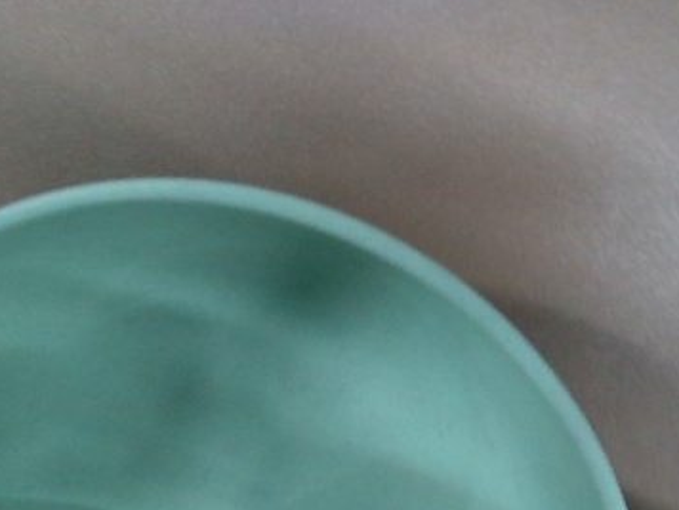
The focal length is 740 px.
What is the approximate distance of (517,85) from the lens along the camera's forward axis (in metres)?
0.146

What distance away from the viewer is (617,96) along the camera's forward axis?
14.2cm

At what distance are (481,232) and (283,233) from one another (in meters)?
0.042

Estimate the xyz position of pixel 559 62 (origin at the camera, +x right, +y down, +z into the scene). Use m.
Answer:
(0.043, -0.038, 0.144)

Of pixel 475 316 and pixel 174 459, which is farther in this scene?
pixel 174 459

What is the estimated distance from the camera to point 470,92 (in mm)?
148

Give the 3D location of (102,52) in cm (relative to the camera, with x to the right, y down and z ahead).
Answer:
(-4.7, -4.0, 16.3)

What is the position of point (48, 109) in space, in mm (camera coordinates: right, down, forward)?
(-59, -29, 166)

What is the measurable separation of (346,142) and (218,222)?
0.119 ft

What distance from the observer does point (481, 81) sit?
0.147 meters

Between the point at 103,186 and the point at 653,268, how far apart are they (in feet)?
0.336

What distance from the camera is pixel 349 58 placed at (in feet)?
0.500

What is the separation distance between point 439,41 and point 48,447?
0.111 metres

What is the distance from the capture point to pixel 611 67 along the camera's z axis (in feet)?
0.466

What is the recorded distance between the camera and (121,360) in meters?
0.149

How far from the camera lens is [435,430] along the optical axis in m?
0.141

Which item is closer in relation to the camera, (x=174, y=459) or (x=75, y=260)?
(x=75, y=260)

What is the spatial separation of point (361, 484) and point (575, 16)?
0.336ft

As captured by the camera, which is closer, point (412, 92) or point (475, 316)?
point (475, 316)

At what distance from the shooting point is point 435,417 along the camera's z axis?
0.141 m

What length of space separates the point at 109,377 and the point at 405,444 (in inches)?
2.33
